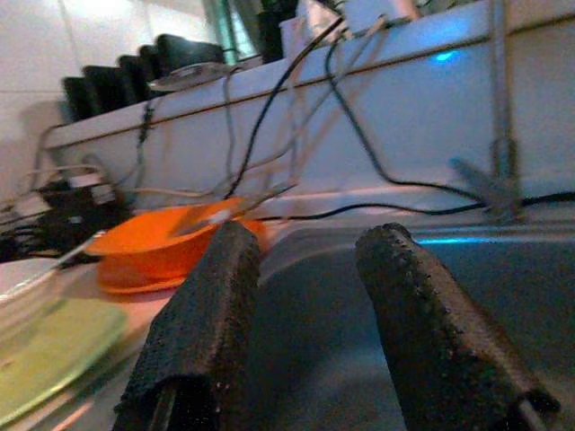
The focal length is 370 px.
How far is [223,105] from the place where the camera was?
1.835ft

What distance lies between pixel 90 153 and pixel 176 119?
290mm

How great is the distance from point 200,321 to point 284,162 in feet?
1.59

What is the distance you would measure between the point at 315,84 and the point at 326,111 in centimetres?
3.8

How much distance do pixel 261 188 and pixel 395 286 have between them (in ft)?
1.63

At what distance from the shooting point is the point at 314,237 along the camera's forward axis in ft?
1.53

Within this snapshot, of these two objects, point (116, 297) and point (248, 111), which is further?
point (248, 111)

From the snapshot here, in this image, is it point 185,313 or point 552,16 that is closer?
point 185,313

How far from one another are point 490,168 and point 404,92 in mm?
135

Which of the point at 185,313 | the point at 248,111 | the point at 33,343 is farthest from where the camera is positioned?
the point at 248,111

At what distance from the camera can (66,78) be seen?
793 millimetres

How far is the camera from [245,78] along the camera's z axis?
523 mm

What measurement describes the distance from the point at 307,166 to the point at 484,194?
9.43 inches

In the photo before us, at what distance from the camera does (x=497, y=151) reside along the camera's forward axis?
380 millimetres

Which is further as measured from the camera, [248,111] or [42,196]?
[42,196]

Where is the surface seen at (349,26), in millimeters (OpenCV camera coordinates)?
(75, -217, 425)

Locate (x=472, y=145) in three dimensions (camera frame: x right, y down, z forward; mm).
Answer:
(218, -75, 421)

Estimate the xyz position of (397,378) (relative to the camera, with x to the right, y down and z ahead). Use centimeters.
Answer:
(2.3, 3.5, 7.4)

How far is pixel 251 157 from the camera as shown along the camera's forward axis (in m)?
0.56

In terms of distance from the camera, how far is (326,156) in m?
0.51

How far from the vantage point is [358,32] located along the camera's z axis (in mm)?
423

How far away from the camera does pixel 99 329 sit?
12.30 inches

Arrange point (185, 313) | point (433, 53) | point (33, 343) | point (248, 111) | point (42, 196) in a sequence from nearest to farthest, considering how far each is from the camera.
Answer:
point (185, 313) → point (33, 343) → point (433, 53) → point (248, 111) → point (42, 196)
